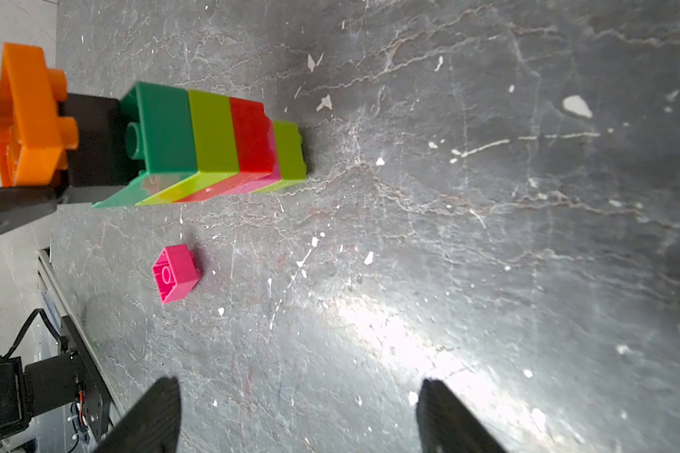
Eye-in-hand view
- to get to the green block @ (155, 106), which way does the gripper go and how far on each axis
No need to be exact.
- 5 centimeters to the left, 5 centimeters up and 7 centimeters forward
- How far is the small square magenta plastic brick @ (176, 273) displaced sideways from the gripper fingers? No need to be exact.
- 10 centimeters to the left
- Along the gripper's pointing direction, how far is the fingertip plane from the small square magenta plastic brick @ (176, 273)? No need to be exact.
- 16 centimeters
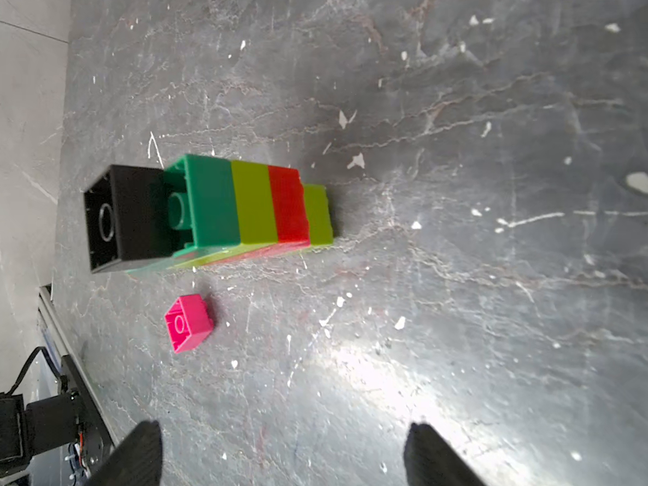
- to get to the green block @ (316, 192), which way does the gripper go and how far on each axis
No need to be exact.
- 1 centimeter to the right, 2 centimeters up and 12 centimeters forward
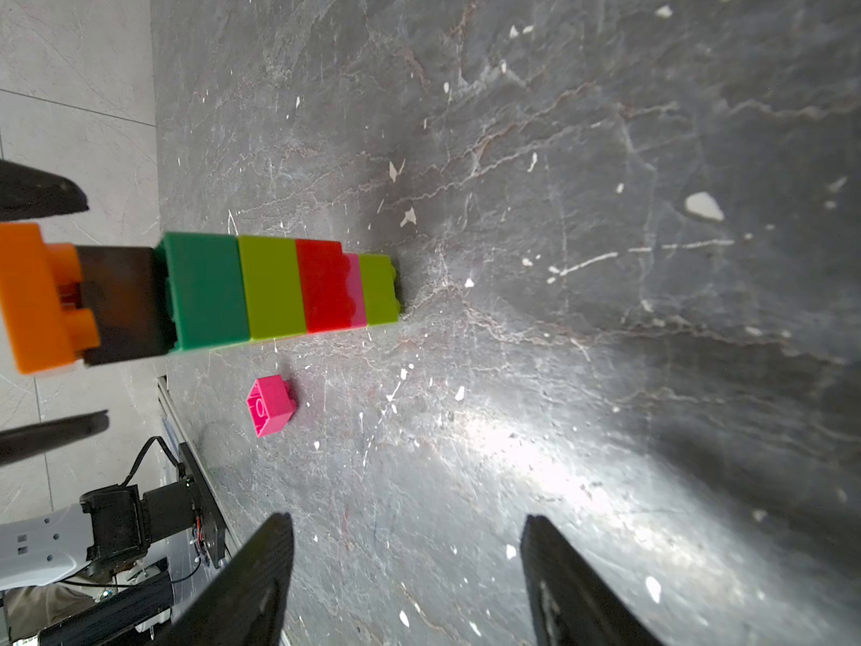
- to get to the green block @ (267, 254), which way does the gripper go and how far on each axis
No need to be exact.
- 5 centimeters to the left, 5 centimeters up and 6 centimeters forward
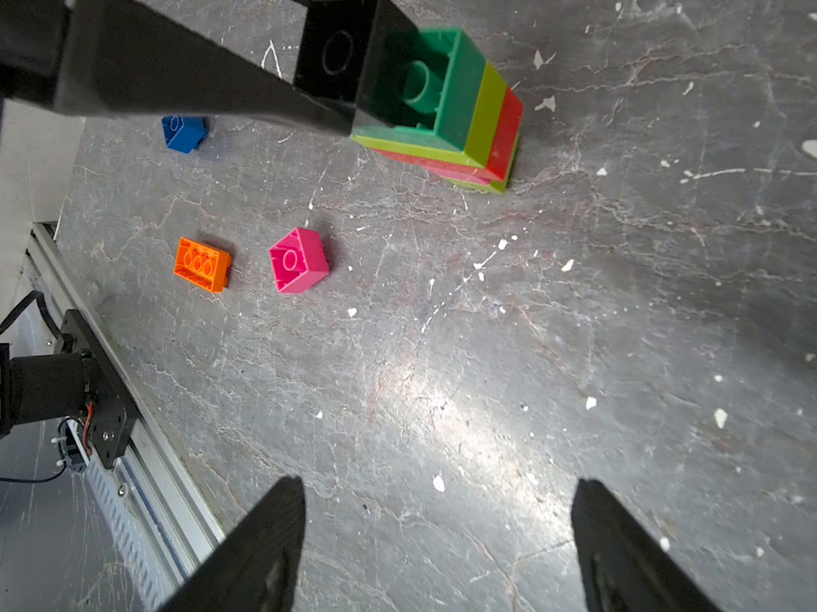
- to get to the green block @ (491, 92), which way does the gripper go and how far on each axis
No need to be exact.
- 2 centimeters to the right, 7 centimeters up and 11 centimeters forward
